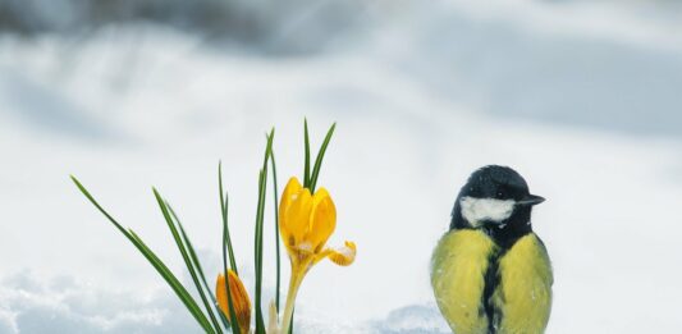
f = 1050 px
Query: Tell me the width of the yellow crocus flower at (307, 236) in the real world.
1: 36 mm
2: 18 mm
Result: 1
